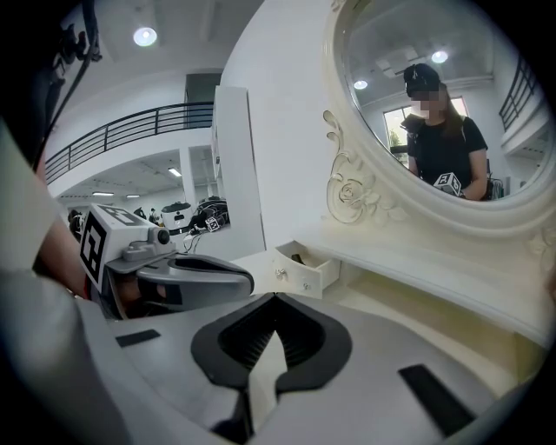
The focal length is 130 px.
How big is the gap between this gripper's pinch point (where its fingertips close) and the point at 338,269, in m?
0.196

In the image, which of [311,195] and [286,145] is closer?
[311,195]

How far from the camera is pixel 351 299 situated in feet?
0.706

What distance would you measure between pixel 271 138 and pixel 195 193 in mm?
2658

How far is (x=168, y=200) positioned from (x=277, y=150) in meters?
3.899

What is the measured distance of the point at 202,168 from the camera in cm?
327.6

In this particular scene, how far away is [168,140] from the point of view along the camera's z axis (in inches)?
82.54

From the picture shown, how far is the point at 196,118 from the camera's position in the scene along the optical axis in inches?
92.06

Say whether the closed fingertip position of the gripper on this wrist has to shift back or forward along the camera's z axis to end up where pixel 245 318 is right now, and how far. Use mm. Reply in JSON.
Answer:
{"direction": "back", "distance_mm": 39}

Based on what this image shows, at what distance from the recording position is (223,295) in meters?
0.101

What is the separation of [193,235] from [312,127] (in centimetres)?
99.1

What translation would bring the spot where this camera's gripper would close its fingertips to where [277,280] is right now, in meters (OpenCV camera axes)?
(0.006, 0.078, 0.204)

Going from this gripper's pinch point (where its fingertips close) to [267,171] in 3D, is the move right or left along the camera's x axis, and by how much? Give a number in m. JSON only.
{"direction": "left", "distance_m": 0.061}

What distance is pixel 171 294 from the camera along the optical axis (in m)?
0.082

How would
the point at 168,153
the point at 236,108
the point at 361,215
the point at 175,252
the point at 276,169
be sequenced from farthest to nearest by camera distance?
the point at 168,153
the point at 236,108
the point at 276,169
the point at 361,215
the point at 175,252

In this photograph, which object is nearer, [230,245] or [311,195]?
[311,195]

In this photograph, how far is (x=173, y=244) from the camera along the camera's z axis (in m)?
0.143

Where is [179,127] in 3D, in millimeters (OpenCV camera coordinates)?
(-2329, -2359, 2217)

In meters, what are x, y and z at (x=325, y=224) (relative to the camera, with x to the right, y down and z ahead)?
(0.146, -0.007, 0.392)

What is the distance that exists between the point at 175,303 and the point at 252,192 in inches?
37.60

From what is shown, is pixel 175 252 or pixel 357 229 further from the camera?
pixel 357 229

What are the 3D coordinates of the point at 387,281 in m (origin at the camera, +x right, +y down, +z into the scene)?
(0.245, 0.121, 0.230)

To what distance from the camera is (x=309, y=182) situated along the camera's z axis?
47.4cm

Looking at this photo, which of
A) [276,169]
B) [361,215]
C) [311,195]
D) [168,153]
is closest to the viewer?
[361,215]

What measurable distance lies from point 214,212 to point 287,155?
77.7 centimetres

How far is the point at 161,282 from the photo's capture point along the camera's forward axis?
0.259ft

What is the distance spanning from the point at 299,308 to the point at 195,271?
0.094 metres
